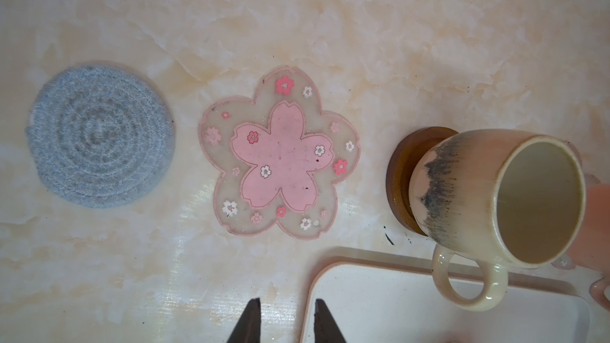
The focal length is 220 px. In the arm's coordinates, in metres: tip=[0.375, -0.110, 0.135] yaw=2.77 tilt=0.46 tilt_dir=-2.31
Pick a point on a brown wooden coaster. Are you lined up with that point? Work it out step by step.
Brown wooden coaster: at (401, 172)
Spot straight below the gripper: (261, 233)
Offset right in the picture ≈ 0.142 m
Offset up in the picture ≈ 0.055 m
Picture right, in the arm's axes = (cos(yaw), sin(yaw)) = (cos(2.77), sin(2.77)) = (-0.932, 0.363)
Picture up, in the arm's axes = (-sin(yaw), cos(yaw)) = (-0.363, -0.932)
Move = offset right × picture right + offset up × picture up = 0.142 × (-0.932, 0.363) + 0.055 × (-0.363, -0.932) = (-0.152, 0.000) m
New position = tip + move = (0.375, -0.110) + (-0.152, 0.000) = (0.223, -0.110) m
Length of the move = √((-0.152)² + 0.000²) = 0.152 m
Lined up (within 0.02 m)? 0.152 ≥ 0.02, so no
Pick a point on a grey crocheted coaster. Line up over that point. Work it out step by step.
Grey crocheted coaster: at (98, 134)
Spot straight below the gripper: (261, 233)
Offset right in the picture ≈ -0.131 m
Offset up in the picture ≈ 0.084 m
Picture right, in the arm's axes = (cos(yaw), sin(yaw)) = (cos(2.77), sin(2.77)) = (-0.932, 0.363)
Picture up, in the arm's axes = (-sin(yaw), cos(yaw)) = (-0.363, -0.932)
Move = offset right × picture right + offset up × picture up = -0.131 × (-0.932, 0.363) + 0.084 × (-0.363, -0.932) = (0.092, -0.126) m
New position = tip + move = (0.375, -0.110) + (0.092, -0.126) = (0.467, -0.236) m
Length of the move = √(0.092² + (-0.126)²) = 0.156 m
Already lined up (within 0.02 m)? 0.156 ≥ 0.02, so no
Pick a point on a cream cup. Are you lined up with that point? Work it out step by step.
Cream cup: at (491, 193)
Spot straight below the gripper: (261, 233)
Offset right in the picture ≈ 0.141 m
Offset up in the picture ≈ 0.042 m
Picture right, in the arm's axes = (cos(yaw), sin(yaw)) = (cos(2.77), sin(2.77)) = (-0.932, 0.363)
Picture up, in the arm's axes = (-sin(yaw), cos(yaw)) = (-0.363, -0.932)
Move = offset right × picture right + offset up × picture up = 0.141 × (-0.932, 0.363) + 0.042 × (-0.363, -0.932) = (-0.147, 0.012) m
New position = tip + move = (0.375, -0.110) + (-0.147, 0.012) = (0.228, -0.098) m
Length of the move = √((-0.147)² + 0.012²) = 0.147 m
Lined up (within 0.02 m)? 0.147 ≥ 0.02, so no
